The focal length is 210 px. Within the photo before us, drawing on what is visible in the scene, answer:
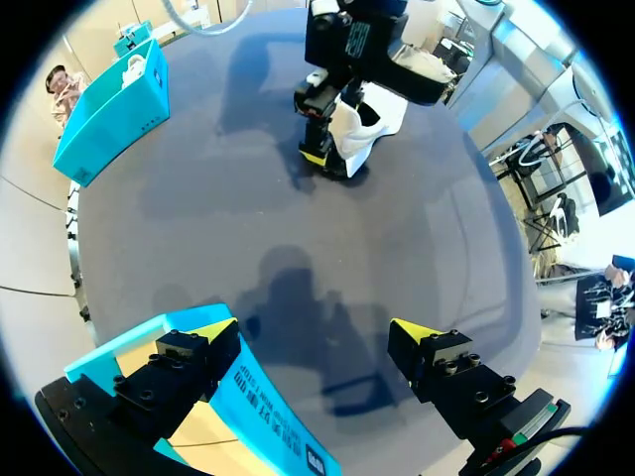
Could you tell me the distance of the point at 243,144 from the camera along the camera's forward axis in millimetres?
312

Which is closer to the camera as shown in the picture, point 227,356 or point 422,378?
point 422,378

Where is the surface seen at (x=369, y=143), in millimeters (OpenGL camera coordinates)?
(77, 142, -268)

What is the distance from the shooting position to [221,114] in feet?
1.06

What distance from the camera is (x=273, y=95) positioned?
0.34 meters

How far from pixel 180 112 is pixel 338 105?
0.36 m

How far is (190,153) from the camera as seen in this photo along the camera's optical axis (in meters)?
0.30

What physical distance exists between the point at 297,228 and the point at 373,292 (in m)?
0.14

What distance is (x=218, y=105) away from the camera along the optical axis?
32.8 centimetres

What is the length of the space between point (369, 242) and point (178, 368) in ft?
0.92

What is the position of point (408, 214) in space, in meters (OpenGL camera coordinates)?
(0.149, 0.045, -0.313)

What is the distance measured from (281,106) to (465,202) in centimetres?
40.5

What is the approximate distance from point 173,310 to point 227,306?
95 mm

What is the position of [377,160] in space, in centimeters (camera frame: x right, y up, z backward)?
(10.5, 14.1, -32.8)

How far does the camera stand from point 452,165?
349mm

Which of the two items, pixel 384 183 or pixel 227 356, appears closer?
pixel 227 356

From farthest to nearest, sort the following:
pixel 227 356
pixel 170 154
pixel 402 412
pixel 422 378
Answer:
pixel 170 154
pixel 402 412
pixel 227 356
pixel 422 378

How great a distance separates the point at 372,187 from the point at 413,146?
14.4 cm

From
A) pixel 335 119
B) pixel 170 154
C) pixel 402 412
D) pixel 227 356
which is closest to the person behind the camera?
pixel 227 356

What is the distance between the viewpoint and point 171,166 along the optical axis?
0.29 metres

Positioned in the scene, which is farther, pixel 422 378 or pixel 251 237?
pixel 251 237

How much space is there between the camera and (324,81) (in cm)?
13.8

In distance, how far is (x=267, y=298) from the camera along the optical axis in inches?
10.62
